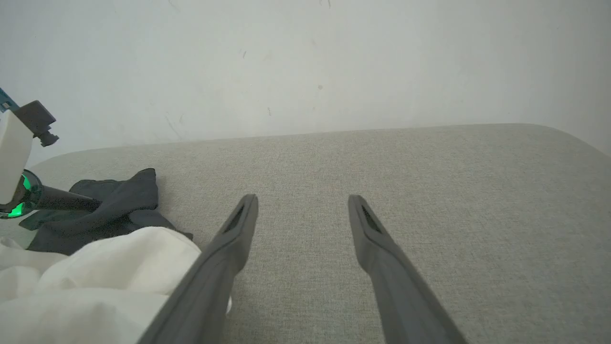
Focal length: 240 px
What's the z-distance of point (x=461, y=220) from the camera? around 0.229 m
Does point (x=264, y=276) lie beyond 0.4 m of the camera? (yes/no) no
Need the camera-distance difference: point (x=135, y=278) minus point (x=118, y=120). around -0.445 m
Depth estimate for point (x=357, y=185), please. around 0.283 m
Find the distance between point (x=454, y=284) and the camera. around 0.179 m
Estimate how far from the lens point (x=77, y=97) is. around 0.573 m
